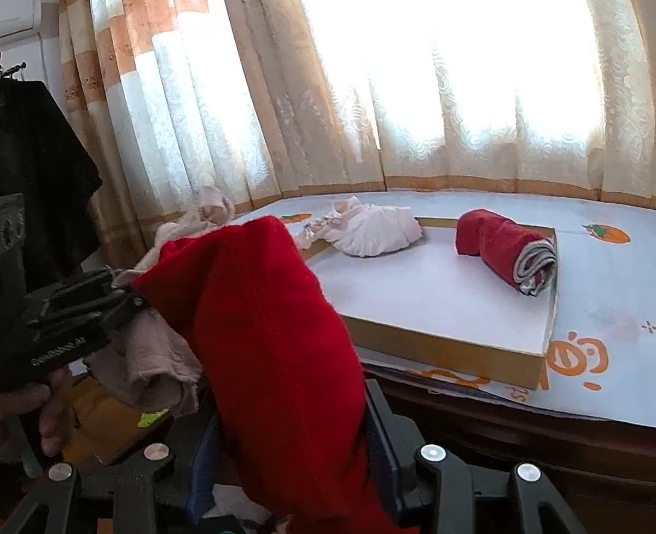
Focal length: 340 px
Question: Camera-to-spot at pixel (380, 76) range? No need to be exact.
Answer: 64cm

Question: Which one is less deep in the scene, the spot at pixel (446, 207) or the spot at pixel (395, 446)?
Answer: The spot at pixel (395, 446)

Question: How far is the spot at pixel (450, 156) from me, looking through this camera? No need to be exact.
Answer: 65cm

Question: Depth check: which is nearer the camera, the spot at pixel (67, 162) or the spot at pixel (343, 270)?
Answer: The spot at pixel (343, 270)

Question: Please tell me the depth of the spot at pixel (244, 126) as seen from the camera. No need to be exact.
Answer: 89cm

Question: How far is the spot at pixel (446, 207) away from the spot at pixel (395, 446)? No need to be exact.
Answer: 57cm

